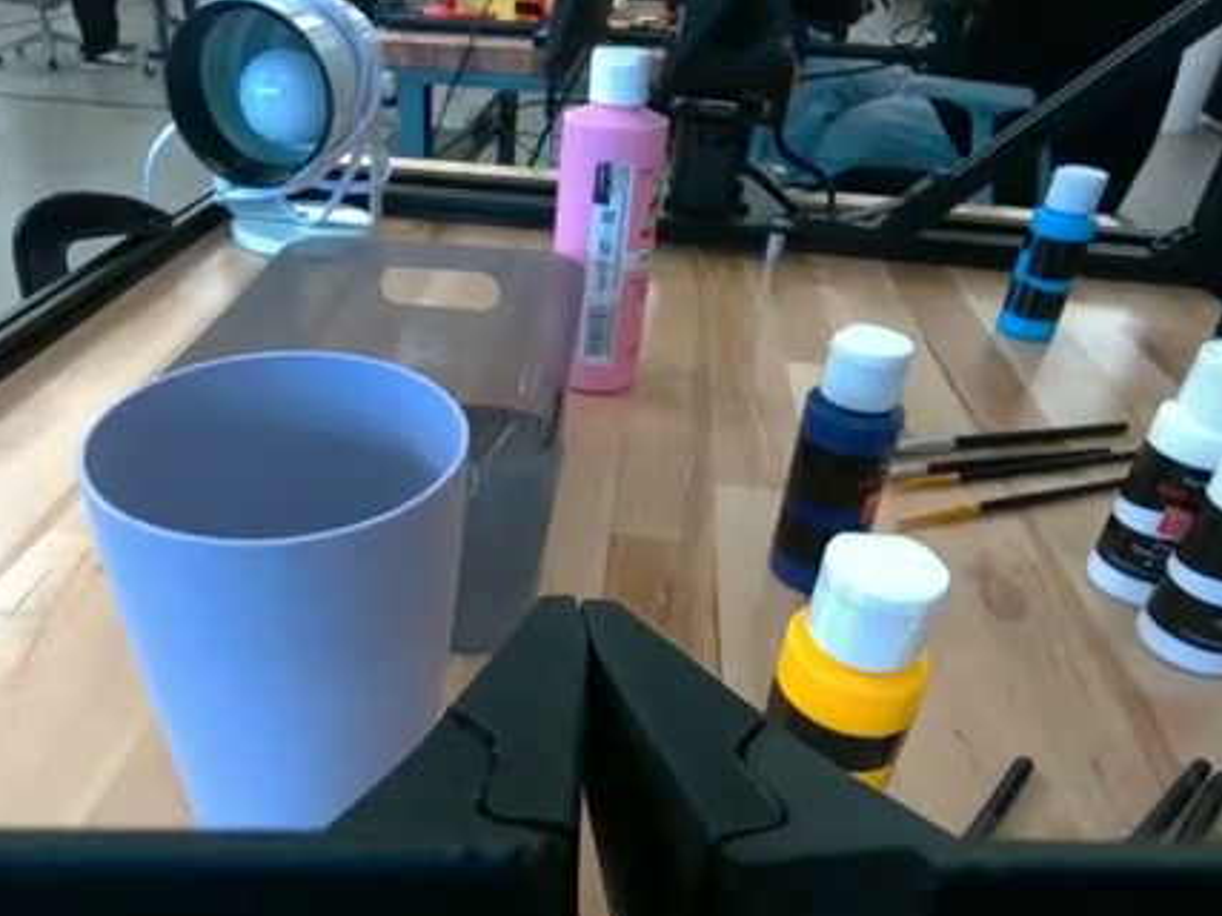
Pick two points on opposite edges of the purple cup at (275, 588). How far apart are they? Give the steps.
Actual size ≈ 6.6 cm
Endpoints: (113, 588), (456, 588)
Size in pixels = 456 - 113 = 343 px
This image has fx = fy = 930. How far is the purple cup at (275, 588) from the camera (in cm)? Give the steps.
Depth = focal length × actual size / size in pixels = 930 × 6.6 / 343 = 17.9 cm
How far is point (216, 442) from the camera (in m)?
0.213
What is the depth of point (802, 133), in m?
2.035
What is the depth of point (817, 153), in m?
2.040
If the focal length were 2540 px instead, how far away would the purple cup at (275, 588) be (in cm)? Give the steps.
Depth = focal length × actual size / size in pixels = 2540 × 6.6 / 343 = 48.9 cm
